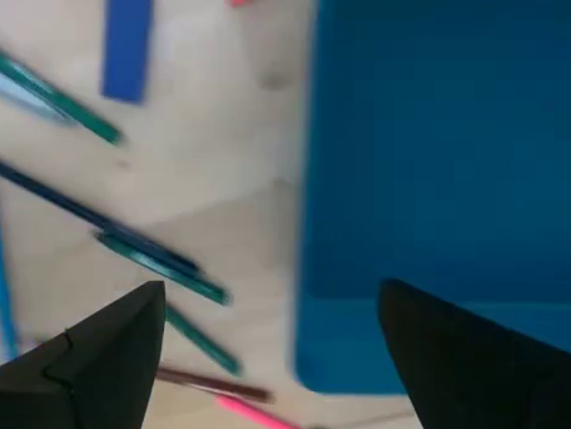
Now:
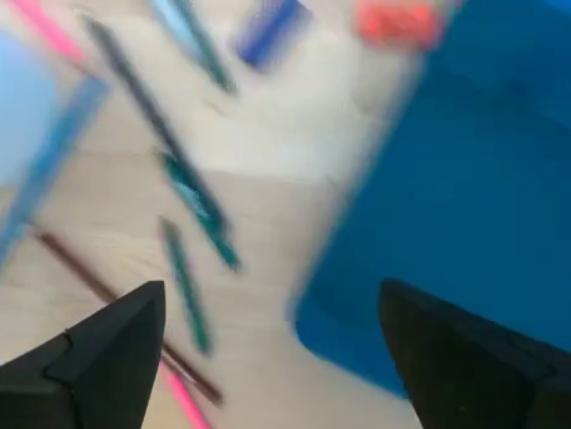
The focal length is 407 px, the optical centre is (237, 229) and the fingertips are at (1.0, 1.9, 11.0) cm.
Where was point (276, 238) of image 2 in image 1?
[250, 256]
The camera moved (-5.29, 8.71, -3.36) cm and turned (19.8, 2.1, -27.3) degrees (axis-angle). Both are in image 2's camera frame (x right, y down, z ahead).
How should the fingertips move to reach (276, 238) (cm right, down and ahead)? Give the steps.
Match in image 1: (250, 256)
Lens distortion: small
Without the rotation = (250, 256) rotated by (-19.8, -2.1, 27.3) degrees = (186, 401)
Disparity in y = 401 − 238 = 163 px
Pixels from centre = 401 − 229 = 172 px
Depth = (focal length × move down − pixels from centre × move ahead) ÷ disparity = (407 × 8.71 − 172 × (-3.36)) ÷ 163 = (3544.97 − (-577.92)) ÷ 163 = 4122.89 ÷ 163 = 25.3 cm
Right of the camera = (x − centre x) × depth ÷ focal length = (276 − 237) × 25.3 ÷ 407 = 2.4 cm
Down from the camera = (y − centre y) × depth ÷ focal length = (238 − 229) × 25.3 ÷ 407 = 0.6 cm
From the fingertips = (right, down, depth) − fingertips = (2.4, 0.6, 25.3) − (1.0, 1.9, 11.0) = (1.4, -1.3, 14.3) cm
Would closing now pinch that exact spot? no
